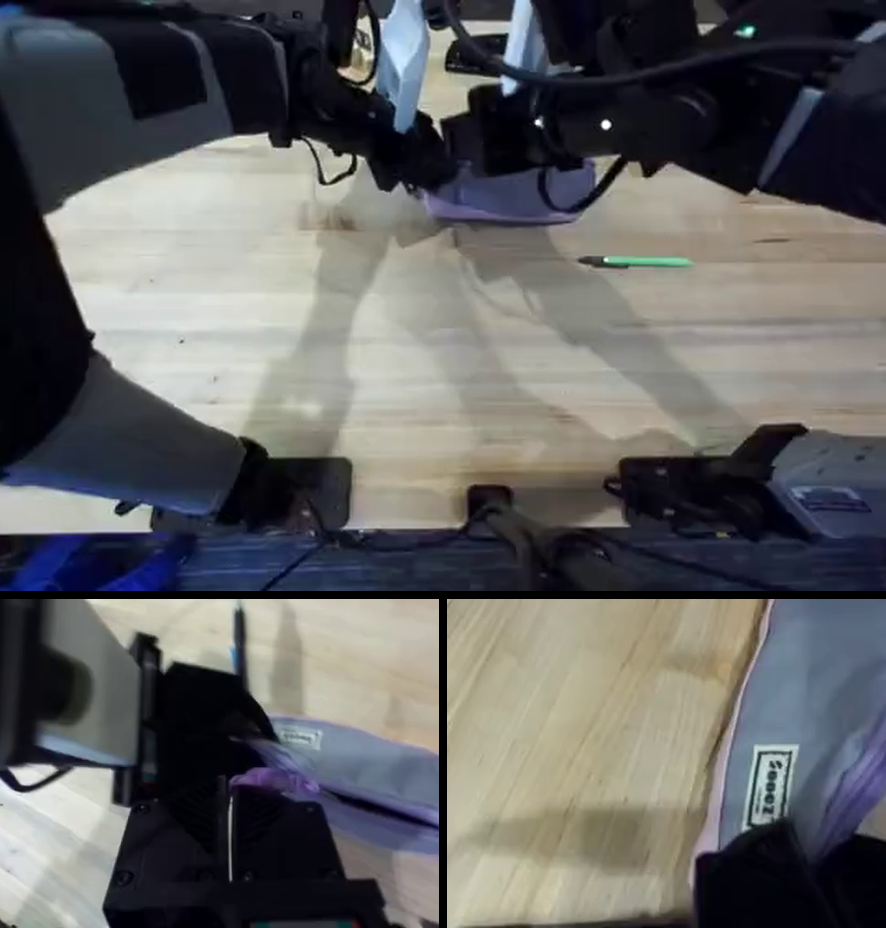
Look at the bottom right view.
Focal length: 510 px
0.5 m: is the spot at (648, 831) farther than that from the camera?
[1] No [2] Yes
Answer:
[1]
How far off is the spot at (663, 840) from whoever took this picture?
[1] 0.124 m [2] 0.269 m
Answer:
[2]
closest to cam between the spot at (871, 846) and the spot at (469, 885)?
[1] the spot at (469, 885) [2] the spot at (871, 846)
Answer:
[2]
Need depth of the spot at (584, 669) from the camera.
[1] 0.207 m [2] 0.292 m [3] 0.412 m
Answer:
[2]
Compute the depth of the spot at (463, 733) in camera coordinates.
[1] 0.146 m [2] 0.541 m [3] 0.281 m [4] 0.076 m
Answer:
[3]
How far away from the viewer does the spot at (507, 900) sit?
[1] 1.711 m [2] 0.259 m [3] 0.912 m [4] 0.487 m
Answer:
[2]
